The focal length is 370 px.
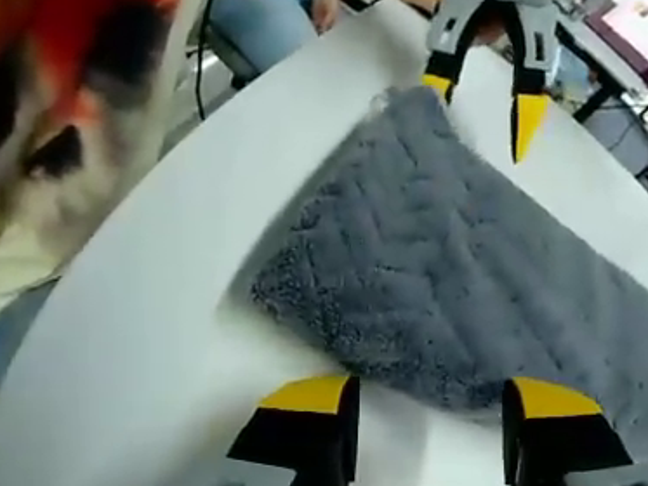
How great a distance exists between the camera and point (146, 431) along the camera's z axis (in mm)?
91

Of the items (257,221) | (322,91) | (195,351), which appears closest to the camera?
(195,351)

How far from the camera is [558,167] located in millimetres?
335

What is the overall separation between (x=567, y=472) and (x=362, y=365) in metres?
0.08

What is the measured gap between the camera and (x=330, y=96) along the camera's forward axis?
8.66 inches

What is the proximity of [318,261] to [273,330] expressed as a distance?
0.100 ft

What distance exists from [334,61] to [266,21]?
55.2cm

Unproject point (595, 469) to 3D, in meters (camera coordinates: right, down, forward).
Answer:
(0.052, 0.051, 0.051)

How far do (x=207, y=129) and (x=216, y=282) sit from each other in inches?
3.04

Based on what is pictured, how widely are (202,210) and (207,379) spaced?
6.4cm

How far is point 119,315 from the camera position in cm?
10.7

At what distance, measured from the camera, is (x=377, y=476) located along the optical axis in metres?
0.11

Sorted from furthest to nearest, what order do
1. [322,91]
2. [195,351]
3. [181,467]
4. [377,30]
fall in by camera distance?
[377,30] → [322,91] → [195,351] → [181,467]

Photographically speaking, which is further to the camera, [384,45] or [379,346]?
[384,45]

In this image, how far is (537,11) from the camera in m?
0.20

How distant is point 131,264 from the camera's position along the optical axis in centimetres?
11.7

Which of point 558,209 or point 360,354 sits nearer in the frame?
point 360,354

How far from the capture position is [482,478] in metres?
0.12

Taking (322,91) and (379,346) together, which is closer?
(379,346)

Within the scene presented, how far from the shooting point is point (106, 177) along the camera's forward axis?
0.881 ft

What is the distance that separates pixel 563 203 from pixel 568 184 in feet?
0.18

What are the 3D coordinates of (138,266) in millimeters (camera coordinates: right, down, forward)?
(-66, 9, 118)

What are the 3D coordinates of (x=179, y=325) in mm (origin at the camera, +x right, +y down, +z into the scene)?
(-49, 27, 114)
